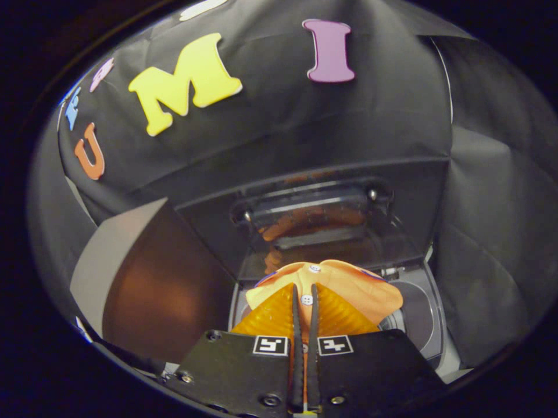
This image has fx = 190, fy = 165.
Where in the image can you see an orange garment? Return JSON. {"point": [360, 290]}
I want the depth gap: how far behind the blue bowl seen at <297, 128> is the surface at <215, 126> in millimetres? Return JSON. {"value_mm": null}
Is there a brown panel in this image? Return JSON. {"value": true}
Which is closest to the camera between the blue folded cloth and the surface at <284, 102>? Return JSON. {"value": null}
